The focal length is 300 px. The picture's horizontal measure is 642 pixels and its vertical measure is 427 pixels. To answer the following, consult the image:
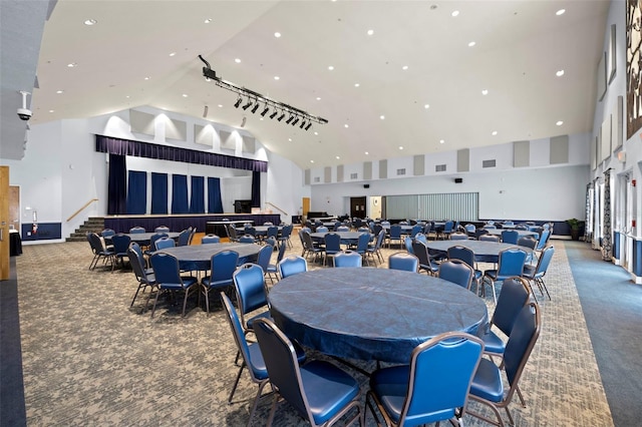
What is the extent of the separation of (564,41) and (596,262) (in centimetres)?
611

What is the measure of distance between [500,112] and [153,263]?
1288cm

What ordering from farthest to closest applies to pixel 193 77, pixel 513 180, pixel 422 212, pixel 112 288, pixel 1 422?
pixel 422 212 → pixel 513 180 → pixel 193 77 → pixel 112 288 → pixel 1 422

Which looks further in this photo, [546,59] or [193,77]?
[193,77]

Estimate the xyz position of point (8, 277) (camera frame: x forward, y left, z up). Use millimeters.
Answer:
(6328, 6504, -1326)

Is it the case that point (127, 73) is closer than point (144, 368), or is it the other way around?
point (144, 368)

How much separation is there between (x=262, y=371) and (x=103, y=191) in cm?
1582

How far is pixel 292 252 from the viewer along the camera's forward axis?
1038 cm

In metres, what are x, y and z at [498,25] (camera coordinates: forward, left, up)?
(7.80, -4.55, 4.83)

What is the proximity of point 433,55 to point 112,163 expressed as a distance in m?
14.3

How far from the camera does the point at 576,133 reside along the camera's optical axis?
1253cm

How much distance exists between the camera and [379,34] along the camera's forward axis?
827 centimetres

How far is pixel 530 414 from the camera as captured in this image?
87.3 inches

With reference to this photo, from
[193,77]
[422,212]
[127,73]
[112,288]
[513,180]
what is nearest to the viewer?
[112,288]

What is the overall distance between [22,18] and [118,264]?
6.79 metres

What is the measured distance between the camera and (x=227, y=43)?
30.9 ft

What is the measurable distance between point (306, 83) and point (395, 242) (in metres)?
7.38

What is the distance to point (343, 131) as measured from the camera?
15781 millimetres

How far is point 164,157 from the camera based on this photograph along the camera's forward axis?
1555 cm

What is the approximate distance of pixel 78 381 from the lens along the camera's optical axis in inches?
105

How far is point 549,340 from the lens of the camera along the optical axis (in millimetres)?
3453

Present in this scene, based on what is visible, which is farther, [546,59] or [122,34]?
[546,59]

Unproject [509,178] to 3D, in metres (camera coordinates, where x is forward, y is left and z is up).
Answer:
(14.91, -9.23, 1.70)
